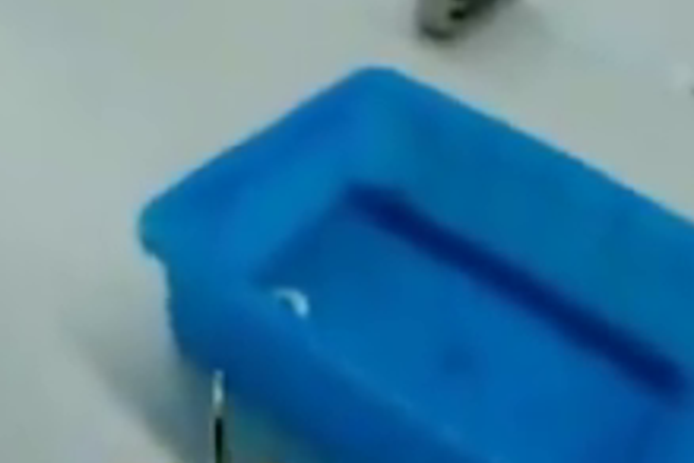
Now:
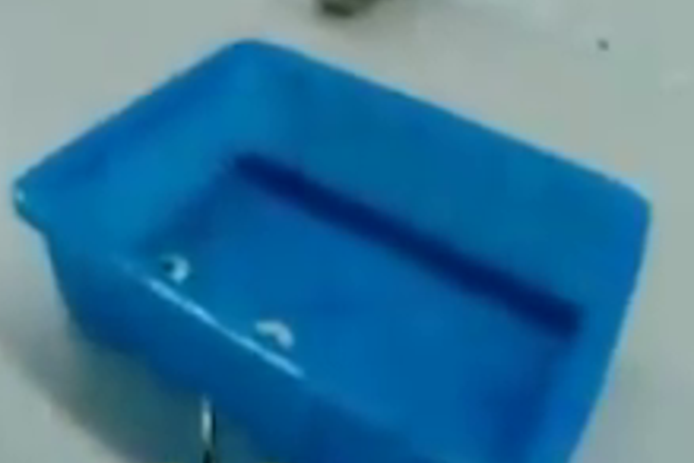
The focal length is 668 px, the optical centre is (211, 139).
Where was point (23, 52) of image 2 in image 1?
[115, 55]
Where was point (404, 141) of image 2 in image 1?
[532, 187]
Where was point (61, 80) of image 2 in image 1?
[158, 90]
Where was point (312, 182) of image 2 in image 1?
[429, 221]
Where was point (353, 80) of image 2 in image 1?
[486, 121]
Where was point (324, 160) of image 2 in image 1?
[445, 199]
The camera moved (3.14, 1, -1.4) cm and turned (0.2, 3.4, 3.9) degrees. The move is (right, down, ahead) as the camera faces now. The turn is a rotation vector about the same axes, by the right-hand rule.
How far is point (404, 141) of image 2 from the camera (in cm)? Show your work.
Match in image 1: (532, 187)
Lens distortion: too large to triangulate
Depth ≈ 23.9 cm
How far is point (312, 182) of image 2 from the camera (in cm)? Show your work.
Match in image 1: (429, 221)
Lens distortion: too large to triangulate
Depth ≈ 27.0 cm
